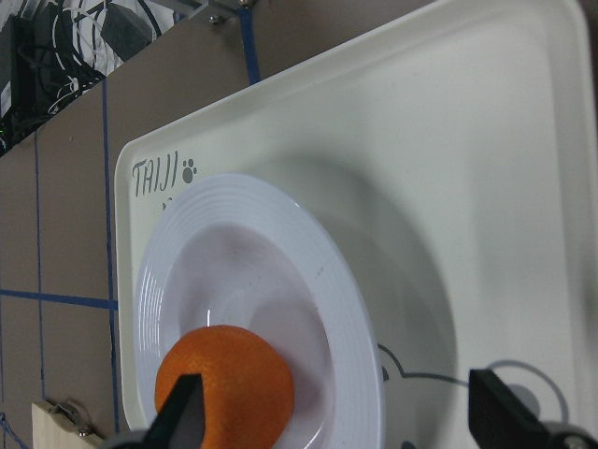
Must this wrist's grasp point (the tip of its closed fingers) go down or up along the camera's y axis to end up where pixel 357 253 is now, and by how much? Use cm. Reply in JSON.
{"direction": "up", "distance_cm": 4.2}

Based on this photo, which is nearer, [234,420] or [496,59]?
[496,59]

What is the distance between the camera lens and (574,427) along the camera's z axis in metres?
0.16

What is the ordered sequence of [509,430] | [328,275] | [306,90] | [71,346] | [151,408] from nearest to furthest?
[509,430]
[328,275]
[306,90]
[151,408]
[71,346]

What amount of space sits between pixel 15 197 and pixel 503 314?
75.4 centimetres

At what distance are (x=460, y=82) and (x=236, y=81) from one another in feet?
0.54

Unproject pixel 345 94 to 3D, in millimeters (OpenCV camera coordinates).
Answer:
(24, -71, 237)

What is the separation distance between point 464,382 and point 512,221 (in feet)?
0.24

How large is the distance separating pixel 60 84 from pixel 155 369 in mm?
522

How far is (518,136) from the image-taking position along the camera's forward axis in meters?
0.18

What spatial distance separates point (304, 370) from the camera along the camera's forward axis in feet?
0.84

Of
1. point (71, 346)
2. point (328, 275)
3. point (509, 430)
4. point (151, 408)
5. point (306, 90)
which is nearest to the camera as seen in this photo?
point (509, 430)

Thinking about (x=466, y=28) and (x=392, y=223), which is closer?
(x=466, y=28)

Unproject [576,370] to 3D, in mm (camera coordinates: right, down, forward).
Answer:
(103, 55, 163)

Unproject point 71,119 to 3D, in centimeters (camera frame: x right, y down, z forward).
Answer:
(-27.8, -12.8, 52.6)

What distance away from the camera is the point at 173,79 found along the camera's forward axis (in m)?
0.36

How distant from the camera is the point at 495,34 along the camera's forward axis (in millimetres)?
183

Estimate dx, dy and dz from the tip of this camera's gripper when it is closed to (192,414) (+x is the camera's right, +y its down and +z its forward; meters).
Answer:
(-0.045, 0.000, -0.028)

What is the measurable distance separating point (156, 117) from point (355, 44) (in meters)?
0.22

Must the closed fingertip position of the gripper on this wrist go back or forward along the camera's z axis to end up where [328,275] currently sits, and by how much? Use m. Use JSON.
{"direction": "forward", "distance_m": 0.041}

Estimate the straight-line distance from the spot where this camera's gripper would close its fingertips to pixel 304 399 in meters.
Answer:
0.11

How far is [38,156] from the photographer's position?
0.61 metres

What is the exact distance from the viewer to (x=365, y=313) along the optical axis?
188 millimetres

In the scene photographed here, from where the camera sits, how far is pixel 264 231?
234 millimetres

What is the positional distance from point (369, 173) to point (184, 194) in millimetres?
120

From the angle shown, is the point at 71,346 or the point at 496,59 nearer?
the point at 496,59

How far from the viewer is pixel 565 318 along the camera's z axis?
6.51 inches
